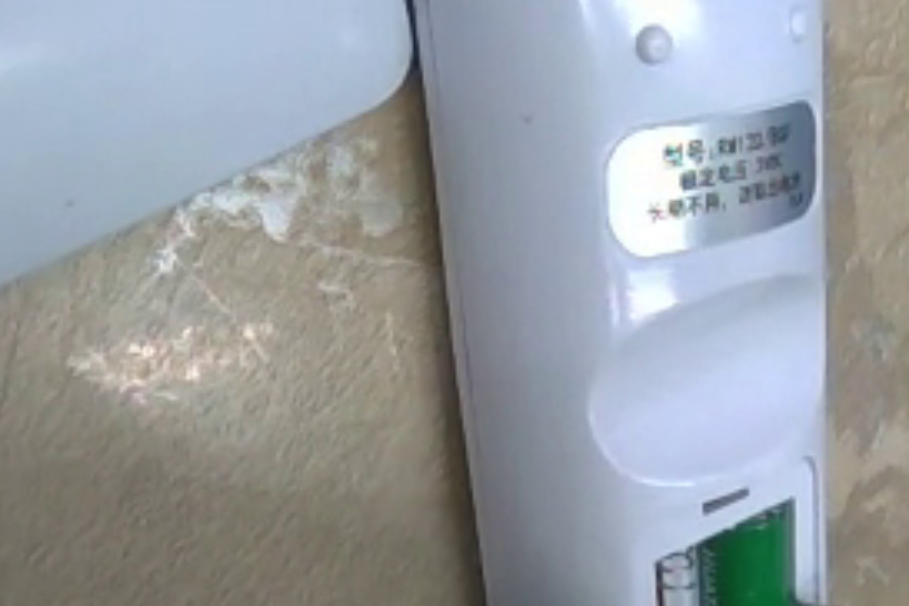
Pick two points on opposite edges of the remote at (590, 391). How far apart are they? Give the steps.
Actual size ≈ 4.1 cm
Endpoints: (461, 407), (825, 363)
Size in the image = √((825 − 461)² + (407 − 363)²) = 367 px
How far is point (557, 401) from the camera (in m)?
0.129
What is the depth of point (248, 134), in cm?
11.0
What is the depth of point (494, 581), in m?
0.143
